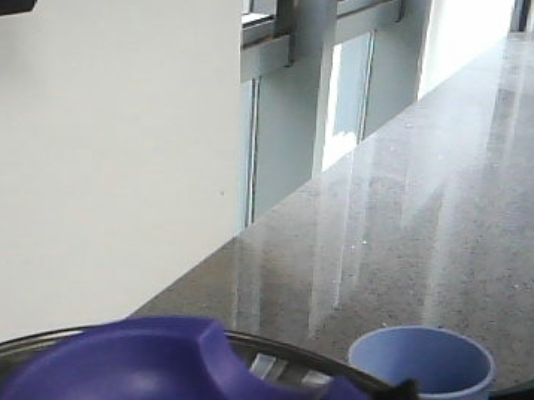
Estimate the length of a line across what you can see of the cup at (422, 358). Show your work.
Physical size ≈ 8.1 cm
Endpoints: (374, 330), (488, 397)
Size in the image = √((488 - 374)² + (397 - 330)²) = 132 px
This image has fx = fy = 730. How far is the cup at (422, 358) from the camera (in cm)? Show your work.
Distance = focal length × physical size / size in the image = 730 × 8.1 / 132 = 44.8 cm
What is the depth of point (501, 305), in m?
0.715
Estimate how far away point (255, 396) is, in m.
0.101
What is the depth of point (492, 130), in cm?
125.3
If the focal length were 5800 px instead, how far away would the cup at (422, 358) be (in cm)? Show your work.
Distance = focal length × physical size / size in the image = 5800 × 8.1 / 132 = 355.9 cm
